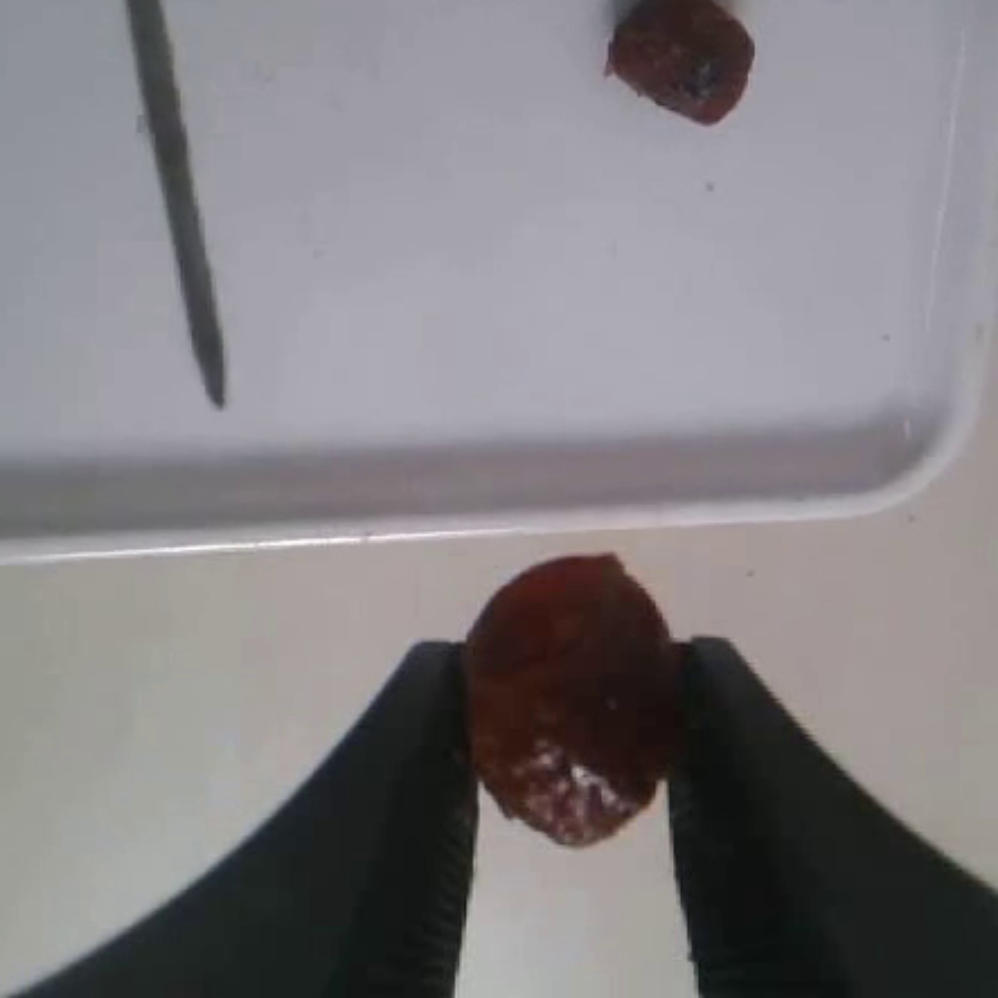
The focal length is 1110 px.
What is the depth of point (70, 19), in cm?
21.7
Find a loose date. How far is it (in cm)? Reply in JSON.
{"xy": [681, 52], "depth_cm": 21.6}
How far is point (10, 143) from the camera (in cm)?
22.2
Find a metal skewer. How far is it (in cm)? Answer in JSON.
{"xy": [174, 165], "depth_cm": 22.8}
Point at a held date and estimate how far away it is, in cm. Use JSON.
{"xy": [568, 731], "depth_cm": 10.8}
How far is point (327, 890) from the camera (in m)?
0.072
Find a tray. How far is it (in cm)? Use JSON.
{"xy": [406, 478], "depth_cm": 25.8}
